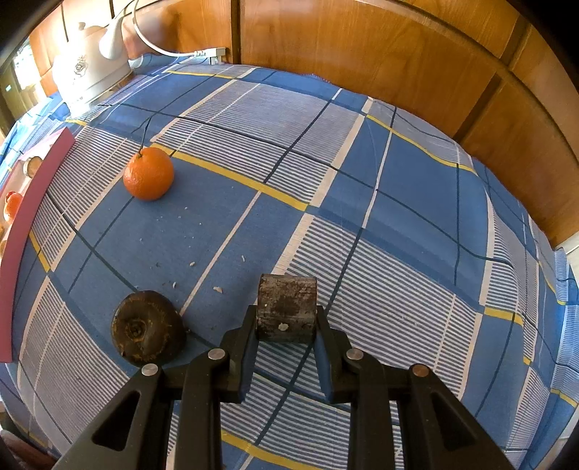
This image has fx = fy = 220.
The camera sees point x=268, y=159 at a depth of 171 mm.
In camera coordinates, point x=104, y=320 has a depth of 110 mm.
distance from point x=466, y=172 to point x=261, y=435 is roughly 313 mm
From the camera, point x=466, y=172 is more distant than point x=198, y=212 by 34 mm.
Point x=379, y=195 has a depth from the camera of 166 mm.
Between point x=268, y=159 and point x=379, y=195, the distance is 95 mm.
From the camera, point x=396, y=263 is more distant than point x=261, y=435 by 50 mm.
